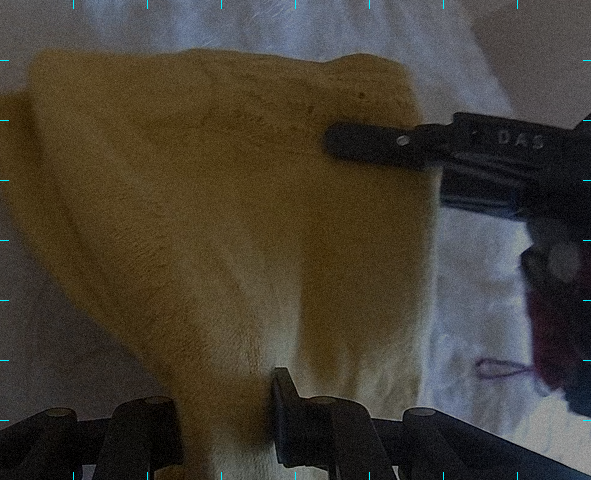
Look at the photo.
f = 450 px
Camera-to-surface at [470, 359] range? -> 41.8 centimetres
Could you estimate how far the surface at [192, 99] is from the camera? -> 18.3 centimetres
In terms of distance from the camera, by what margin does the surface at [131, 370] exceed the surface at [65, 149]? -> 4.1 centimetres
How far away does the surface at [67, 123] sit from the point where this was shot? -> 13.9 centimetres
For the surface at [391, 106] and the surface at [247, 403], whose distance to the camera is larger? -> the surface at [391, 106]
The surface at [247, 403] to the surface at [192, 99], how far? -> 12.7 centimetres
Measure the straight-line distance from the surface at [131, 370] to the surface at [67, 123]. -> 10.3 centimetres
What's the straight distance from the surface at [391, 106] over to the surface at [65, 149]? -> 15.6 centimetres
